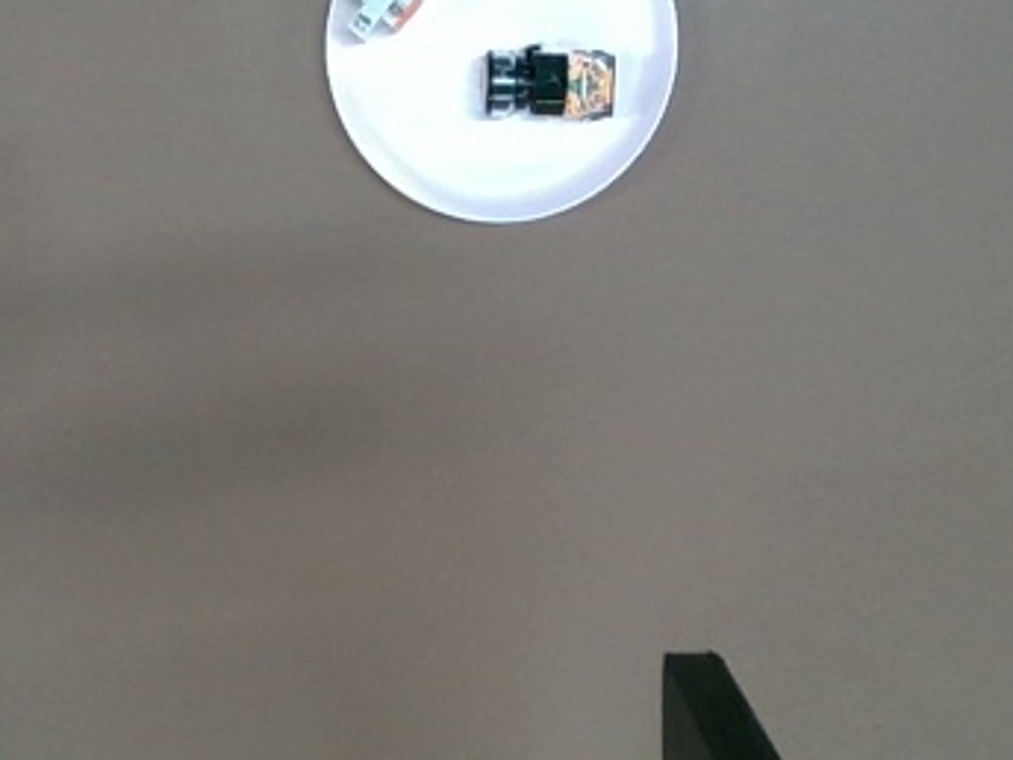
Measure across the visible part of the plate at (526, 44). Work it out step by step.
Actual size ≈ 18.2 cm
Edges: (328, 44), (675, 44)
Size in pixels = 675 − 328 = 347 px
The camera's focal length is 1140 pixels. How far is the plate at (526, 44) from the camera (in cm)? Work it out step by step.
Distance = focal length × actual size ÷ size in pixels = 1140 × 18.2 ÷ 347 = 59.8 cm
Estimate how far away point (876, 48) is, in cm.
60.3
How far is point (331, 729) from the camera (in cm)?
69.1
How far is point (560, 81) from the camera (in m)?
0.597
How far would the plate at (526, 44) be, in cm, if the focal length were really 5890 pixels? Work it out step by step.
Distance = focal length × actual size ÷ size in pixels = 5890 × 18.2 ÷ 347 = 308.9 cm
